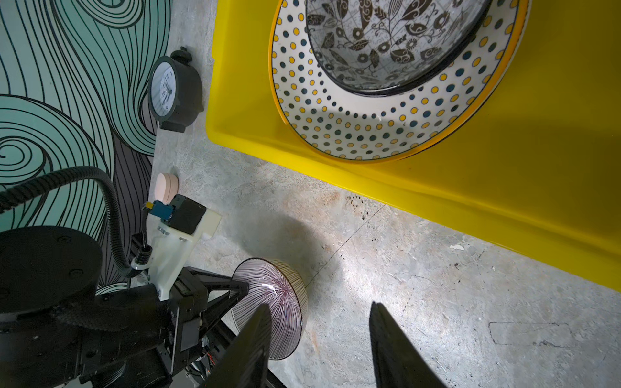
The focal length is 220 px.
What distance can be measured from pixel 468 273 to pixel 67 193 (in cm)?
68.2

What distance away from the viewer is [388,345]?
0.232 feet

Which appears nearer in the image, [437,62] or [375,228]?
[437,62]

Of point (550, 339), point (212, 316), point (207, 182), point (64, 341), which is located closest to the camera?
point (64, 341)

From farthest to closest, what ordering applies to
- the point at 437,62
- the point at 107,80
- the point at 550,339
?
the point at 107,80 → the point at 550,339 → the point at 437,62

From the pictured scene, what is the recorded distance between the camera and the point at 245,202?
0.350 meters

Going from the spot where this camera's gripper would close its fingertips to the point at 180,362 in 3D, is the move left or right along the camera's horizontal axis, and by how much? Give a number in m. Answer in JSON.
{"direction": "left", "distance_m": 0.128}

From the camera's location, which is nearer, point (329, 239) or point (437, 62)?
point (437, 62)

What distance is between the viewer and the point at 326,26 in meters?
0.171

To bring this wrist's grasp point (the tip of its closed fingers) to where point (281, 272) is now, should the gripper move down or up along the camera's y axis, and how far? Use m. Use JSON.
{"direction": "down", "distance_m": 0.041}

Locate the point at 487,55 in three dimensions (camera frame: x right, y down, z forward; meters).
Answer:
(0.120, -0.091, 0.156)

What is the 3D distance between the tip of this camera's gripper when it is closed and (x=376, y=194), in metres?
0.081

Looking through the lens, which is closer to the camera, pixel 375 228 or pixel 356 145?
pixel 356 145

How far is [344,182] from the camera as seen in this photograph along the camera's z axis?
0.158 metres

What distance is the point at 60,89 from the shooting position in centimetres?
38.2

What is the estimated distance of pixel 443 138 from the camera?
0.166 meters

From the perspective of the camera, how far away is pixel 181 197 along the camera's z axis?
22.3cm

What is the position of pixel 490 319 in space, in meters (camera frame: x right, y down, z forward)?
(0.157, 0.110, 0.199)

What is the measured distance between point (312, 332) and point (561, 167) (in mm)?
306

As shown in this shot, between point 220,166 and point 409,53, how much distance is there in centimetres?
32.3

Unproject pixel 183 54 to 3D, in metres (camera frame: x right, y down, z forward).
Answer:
(-0.244, -0.231, 0.393)

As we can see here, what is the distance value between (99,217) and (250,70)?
51.3 cm

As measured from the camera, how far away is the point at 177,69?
1.182 ft

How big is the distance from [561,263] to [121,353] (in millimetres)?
313

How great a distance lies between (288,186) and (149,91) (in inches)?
13.00

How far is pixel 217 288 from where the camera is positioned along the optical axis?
0.832 feet

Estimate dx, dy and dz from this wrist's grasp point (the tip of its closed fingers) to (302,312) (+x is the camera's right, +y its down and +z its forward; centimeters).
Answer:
(-1.9, 8.3, 16.2)
